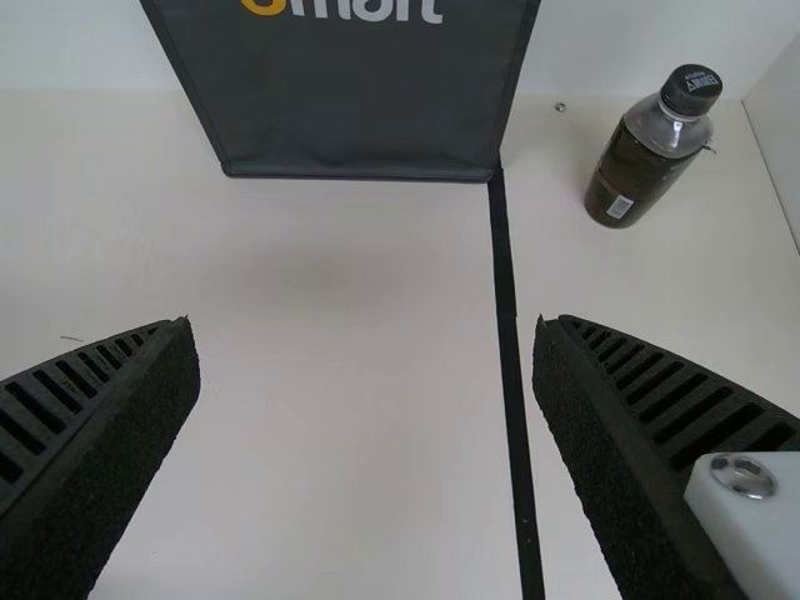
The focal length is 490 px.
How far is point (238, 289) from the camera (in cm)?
48.1
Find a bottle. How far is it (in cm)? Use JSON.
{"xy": [663, 134], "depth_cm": 40.1}
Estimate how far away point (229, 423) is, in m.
0.426
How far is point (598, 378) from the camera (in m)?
0.088
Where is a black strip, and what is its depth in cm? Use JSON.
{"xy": [498, 213], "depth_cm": 52.1}
